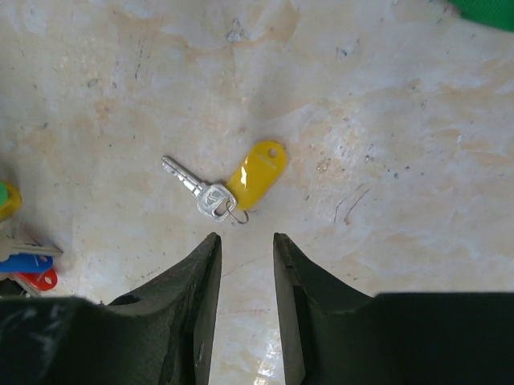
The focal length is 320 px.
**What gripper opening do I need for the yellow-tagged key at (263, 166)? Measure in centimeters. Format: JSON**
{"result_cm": 2.2}

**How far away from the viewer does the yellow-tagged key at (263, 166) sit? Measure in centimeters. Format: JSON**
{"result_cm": 18.9}

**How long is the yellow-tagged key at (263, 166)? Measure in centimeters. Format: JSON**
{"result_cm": 4.4}

